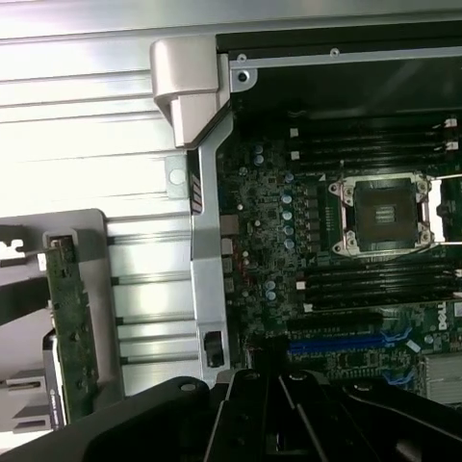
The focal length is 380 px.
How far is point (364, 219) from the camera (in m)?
0.350
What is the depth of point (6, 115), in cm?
36.4
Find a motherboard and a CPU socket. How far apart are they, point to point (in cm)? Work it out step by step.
Motherboard: pixel (378, 250), depth ≈ 35.1 cm
CPU socket: pixel (381, 211), depth ≈ 35.0 cm
Offset across the image ≈ 3.7 cm
Depth offset = 35.1 − 35.0 = 0.1 cm
Distance = √(offset across the image² + depth offset²) = √(3.7² + 0.1²) = 3.7 cm
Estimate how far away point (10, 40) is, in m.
0.361
